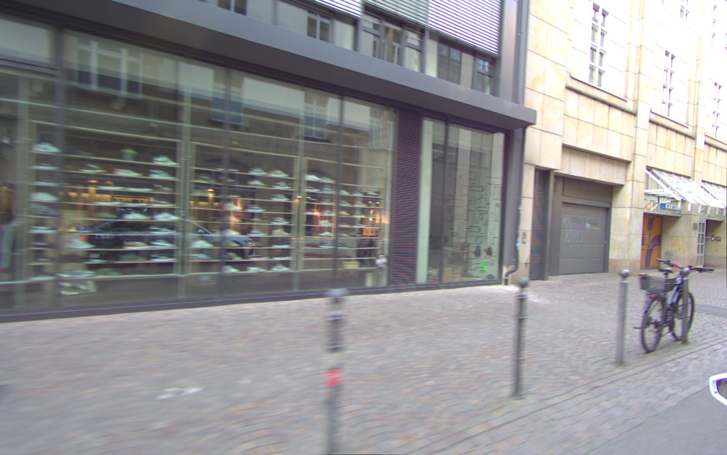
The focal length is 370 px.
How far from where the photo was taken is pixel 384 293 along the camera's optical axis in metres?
7.52

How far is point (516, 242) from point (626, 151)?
663 cm

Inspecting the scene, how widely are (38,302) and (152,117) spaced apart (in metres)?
2.80

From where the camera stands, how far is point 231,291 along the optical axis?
624 cm

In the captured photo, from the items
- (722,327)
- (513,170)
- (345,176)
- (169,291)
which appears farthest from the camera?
(345,176)

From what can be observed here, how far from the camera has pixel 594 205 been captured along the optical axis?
13.5 meters

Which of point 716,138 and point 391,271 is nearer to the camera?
point 391,271

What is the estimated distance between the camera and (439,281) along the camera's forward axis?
8511 millimetres

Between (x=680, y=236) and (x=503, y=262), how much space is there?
11.9 metres

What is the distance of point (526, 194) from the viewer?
32.9 ft

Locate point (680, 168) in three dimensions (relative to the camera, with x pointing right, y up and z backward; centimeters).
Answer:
(1313, 248, -1558)

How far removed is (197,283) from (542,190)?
9.51 meters

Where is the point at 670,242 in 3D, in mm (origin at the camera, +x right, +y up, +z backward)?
(13319, -491, -16345)

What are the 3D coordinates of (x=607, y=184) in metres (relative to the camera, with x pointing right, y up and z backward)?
(8.80, 1.59, -13.57)

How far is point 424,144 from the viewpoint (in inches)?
335

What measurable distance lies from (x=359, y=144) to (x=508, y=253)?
4.62 metres

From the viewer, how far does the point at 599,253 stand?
13810mm

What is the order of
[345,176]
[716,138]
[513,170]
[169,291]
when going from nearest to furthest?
1. [169,291]
2. [513,170]
3. [345,176]
4. [716,138]

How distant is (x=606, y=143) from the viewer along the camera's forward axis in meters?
12.4

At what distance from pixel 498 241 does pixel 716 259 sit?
56.8 ft

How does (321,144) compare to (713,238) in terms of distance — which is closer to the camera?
(321,144)

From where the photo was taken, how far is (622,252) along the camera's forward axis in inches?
519

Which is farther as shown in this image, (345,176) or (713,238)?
(713,238)
